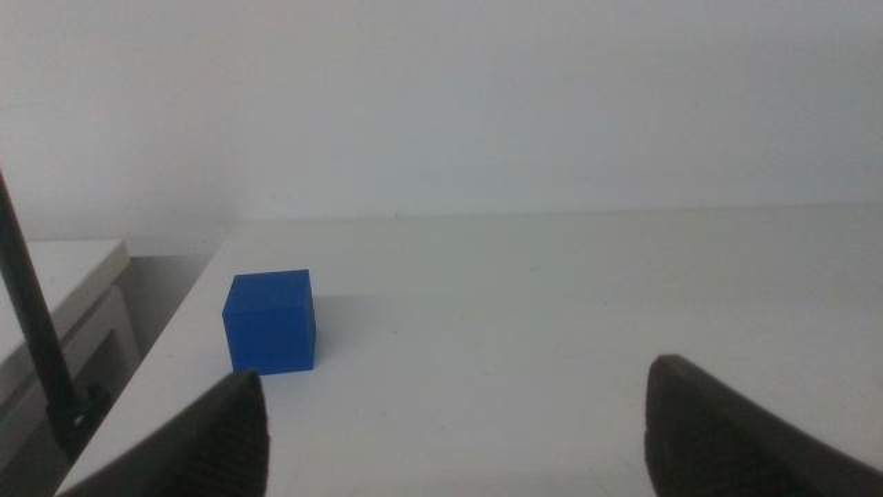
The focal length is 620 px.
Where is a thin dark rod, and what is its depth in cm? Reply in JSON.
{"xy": [33, 332], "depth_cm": 42.6}
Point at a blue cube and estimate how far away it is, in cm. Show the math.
Location: (271, 322)
Opposite edges: (264, 274), (273, 373)
Size in pixels = √((273 - 264)² + (373 - 274)²) = 99 px
Physical size ≈ 6.8 cm
Depth = focal length × physical size / size in pixels = 620 × 6.8 / 99 = 42.6 cm
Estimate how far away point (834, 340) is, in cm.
43.4
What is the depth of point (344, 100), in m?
0.603
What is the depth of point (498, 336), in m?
0.456
